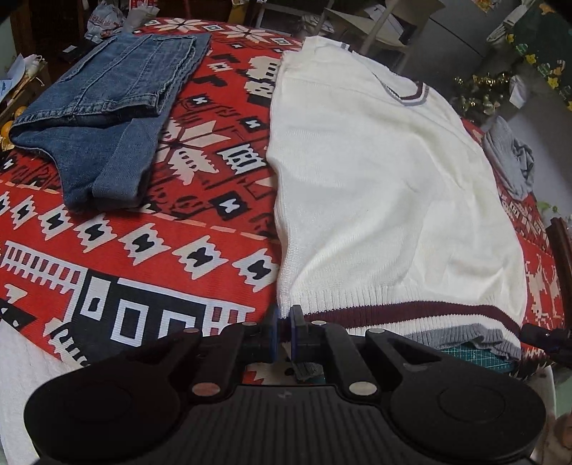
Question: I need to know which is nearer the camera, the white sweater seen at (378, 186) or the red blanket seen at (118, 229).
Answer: the red blanket

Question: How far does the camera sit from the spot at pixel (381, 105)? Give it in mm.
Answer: 304 millimeters

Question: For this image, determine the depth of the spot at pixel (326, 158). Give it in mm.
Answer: 240 millimeters

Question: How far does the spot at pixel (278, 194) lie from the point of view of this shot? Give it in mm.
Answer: 205 millimeters

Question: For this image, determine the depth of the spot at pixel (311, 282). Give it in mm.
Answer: 173 millimeters

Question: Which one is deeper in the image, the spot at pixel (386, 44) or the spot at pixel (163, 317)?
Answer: the spot at pixel (386, 44)

